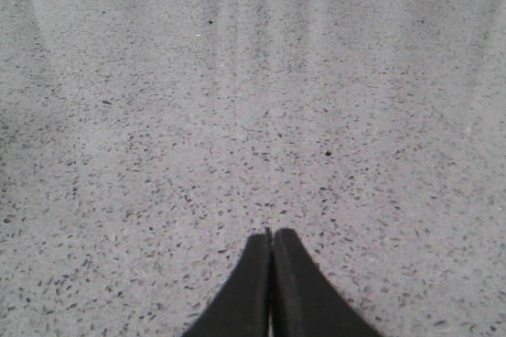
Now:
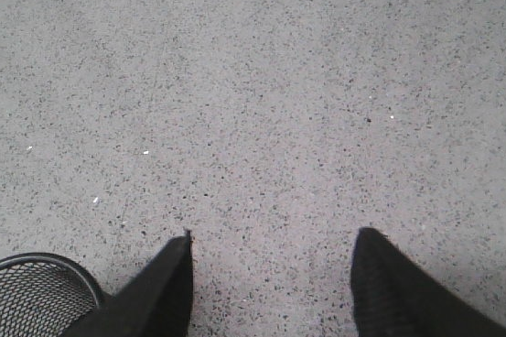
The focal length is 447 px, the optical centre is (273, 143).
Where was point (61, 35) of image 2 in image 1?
out of view
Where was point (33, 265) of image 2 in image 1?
out of view
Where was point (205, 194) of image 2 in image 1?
[18, 67]
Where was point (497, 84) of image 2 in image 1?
[329, 3]
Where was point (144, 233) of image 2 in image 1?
out of view
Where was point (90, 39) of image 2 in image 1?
out of view
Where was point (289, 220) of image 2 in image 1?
[113, 78]
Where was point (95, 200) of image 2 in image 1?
out of view
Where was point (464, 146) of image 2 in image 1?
[299, 31]
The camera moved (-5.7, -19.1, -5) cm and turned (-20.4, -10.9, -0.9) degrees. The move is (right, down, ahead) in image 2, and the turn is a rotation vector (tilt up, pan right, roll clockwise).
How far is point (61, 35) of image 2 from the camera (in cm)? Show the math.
Match in image 1: out of view, so can't triangulate
Depth ≈ 44.6 cm
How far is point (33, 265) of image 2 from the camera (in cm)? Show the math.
Match in image 1: out of view, so can't triangulate
Depth ≈ 21.5 cm
